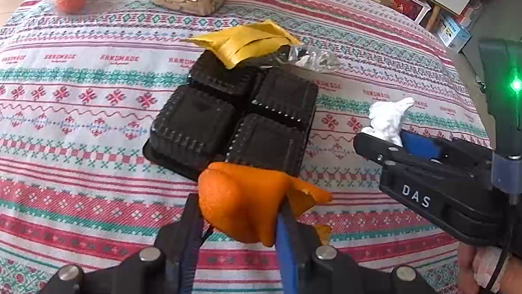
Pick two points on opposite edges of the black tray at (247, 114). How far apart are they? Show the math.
Actual size ≈ 10.0 cm
Edge pixels: (164, 105), (306, 142)
Apparent size = √((306 - 164)² + (142 - 105)²) = 147 px
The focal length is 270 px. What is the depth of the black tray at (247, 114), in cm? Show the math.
Distance = focal length · actual size / apparent size = 270 · 10.0 / 147 = 18.4 cm
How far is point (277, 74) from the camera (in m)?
0.21
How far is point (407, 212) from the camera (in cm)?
20.8
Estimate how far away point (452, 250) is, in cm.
19.0
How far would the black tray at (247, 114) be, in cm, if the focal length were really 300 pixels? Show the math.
Distance = focal length · actual size / apparent size = 300 · 10.0 / 147 = 20.4 cm
